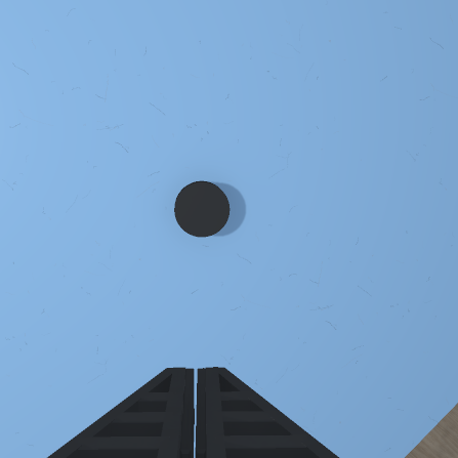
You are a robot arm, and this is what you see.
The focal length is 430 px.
Which one's nearer to the gripper jaws — point (x=39, y=371) or the cap at (x=202, y=209)?
the cap at (x=202, y=209)

Can you tell which is nearer the fingertips, point (x=345, y=416) or point (x=171, y=117)?
point (x=171, y=117)

